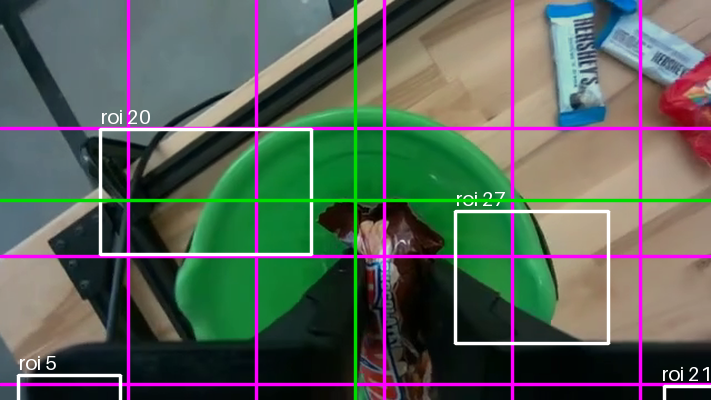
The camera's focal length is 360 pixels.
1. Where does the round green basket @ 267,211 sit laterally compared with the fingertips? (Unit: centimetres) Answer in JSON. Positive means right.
{"right_cm": -6}
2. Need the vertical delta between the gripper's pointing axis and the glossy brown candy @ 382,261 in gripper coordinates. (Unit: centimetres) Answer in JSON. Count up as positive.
{"up_cm": 1}
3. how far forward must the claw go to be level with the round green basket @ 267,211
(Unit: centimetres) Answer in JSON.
{"value_cm": 10}
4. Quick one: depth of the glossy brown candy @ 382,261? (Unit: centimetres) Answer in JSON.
{"value_cm": 9}
